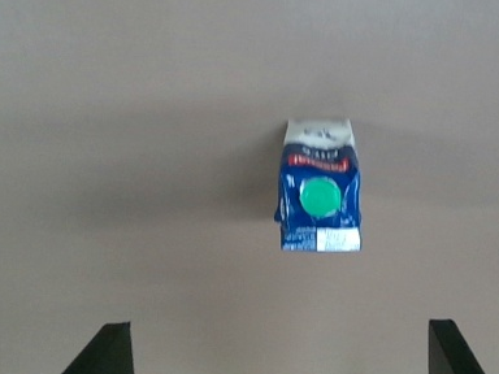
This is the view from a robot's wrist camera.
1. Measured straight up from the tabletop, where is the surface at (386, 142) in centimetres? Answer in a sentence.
Measured up from the tabletop, the surface at (386, 142) is at 0.0 cm.
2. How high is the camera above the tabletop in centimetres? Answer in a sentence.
The camera is 60.4 cm above the tabletop.
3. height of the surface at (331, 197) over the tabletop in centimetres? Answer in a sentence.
Relative to the tabletop, the height of the surface at (331, 197) is 20.5 cm.
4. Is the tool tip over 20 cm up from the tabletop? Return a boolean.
True.
